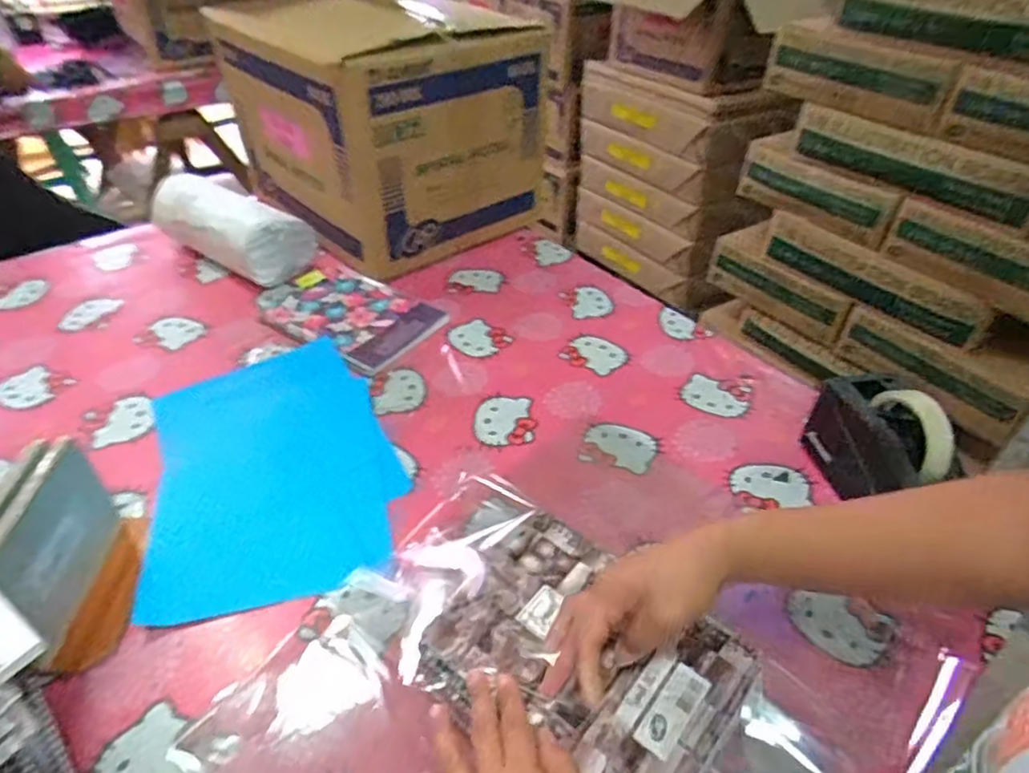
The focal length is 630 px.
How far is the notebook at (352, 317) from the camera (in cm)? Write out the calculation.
Edges: (257, 300), (448, 319)
Real span ≈ 26.6 cm
Apparent span = √((448 − 257)² + (319 − 300)²) = 192 px
Depth = focal length × real span / apparent span = 630 × 26.6 / 192 = 87.3 cm
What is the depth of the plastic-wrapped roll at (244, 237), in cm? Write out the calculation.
Edges: (155, 190), (308, 266)
Real span ≈ 25.8 cm
Apparent span = √((308 − 155)² + (266 − 190)²) = 171 px
Depth = focal length × real span / apparent span = 630 × 25.8 / 171 = 95.1 cm
